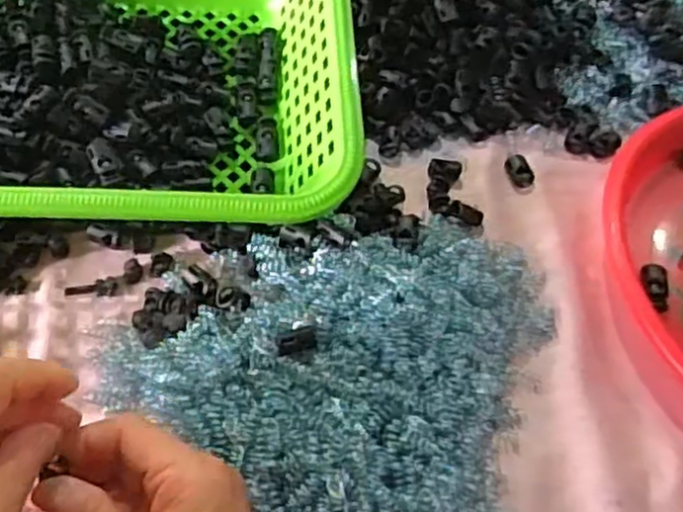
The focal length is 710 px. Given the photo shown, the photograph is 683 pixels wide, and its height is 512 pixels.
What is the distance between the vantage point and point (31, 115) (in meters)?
0.377

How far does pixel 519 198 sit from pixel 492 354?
12.0 cm

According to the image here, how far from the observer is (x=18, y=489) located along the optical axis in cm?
26.1

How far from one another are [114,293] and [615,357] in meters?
0.281

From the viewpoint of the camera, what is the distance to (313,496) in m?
0.337

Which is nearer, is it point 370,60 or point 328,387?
point 328,387

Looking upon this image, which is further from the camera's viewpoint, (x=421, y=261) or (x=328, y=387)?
(x=421, y=261)

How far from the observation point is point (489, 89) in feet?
1.600

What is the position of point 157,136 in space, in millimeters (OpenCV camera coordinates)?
(-108, -70, 397)

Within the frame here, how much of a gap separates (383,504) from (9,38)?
1.092 feet

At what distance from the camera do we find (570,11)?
523mm

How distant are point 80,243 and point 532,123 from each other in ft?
1.013

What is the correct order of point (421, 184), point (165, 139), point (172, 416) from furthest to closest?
point (421, 184) > point (165, 139) > point (172, 416)

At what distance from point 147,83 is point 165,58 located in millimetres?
28

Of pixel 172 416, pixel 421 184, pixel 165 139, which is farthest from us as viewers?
pixel 421 184

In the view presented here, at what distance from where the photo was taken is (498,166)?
47.5 centimetres

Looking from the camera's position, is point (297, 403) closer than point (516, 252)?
Yes

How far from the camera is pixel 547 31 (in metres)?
0.500

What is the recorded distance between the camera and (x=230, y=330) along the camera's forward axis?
364mm

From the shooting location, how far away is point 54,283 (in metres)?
0.382

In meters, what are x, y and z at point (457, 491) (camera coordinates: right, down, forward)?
(0.051, 0.108, 0.352)

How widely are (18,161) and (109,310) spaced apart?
0.324 feet

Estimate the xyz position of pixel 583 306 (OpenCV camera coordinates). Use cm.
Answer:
(13.5, 2.7, 43.1)
